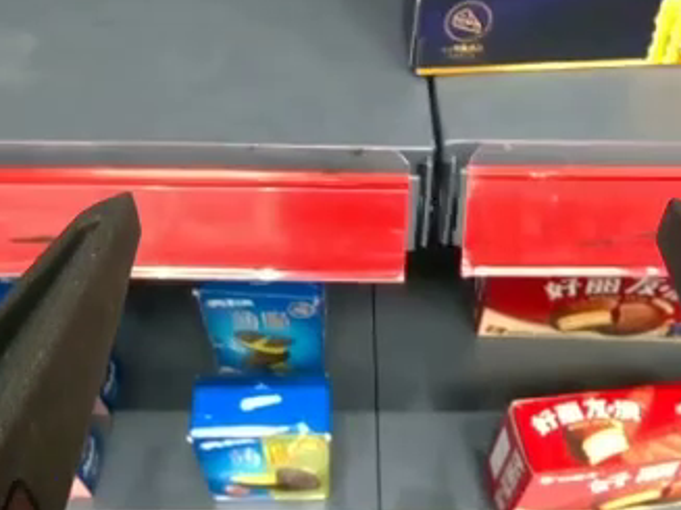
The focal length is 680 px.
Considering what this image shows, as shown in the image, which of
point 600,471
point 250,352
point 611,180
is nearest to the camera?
point 611,180

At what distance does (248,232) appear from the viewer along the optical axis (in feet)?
0.804

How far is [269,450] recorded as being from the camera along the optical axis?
1.606 feet

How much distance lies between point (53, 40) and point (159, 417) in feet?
1.311

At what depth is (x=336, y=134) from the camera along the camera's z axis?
243 millimetres

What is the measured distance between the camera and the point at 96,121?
0.247 m

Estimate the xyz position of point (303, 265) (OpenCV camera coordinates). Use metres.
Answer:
(-0.014, 0.004, 0.252)

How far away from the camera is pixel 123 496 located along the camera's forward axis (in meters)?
0.559

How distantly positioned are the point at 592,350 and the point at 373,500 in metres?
0.251

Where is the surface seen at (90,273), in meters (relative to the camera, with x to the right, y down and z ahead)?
(-0.036, 0.003, 0.100)

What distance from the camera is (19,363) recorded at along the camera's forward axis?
0.085 meters

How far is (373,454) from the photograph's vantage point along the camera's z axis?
0.590 m

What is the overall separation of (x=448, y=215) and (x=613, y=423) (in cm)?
31.9

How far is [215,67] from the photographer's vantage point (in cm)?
26.6

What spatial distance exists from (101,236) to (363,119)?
0.509ft

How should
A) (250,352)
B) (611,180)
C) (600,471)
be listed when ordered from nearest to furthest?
(611,180)
(600,471)
(250,352)

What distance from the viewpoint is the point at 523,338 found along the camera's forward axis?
65.4 cm

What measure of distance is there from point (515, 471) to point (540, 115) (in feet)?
1.115

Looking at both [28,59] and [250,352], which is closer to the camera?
[28,59]

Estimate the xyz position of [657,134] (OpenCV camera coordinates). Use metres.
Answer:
(0.114, -0.043, 0.240)

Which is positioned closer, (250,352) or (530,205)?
(530,205)

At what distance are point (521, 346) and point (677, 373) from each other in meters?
0.144
